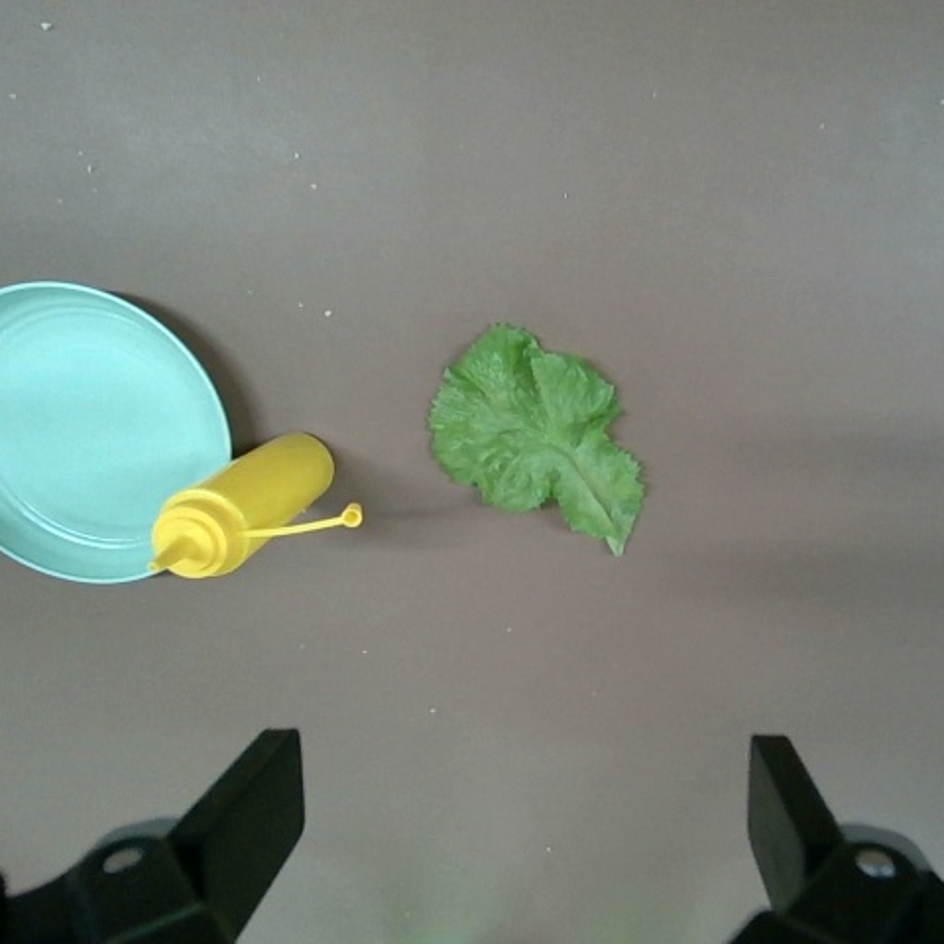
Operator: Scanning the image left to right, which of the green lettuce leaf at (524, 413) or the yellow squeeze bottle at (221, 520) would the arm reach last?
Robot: the green lettuce leaf
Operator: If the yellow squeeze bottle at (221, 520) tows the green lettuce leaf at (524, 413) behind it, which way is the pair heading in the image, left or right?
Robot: left
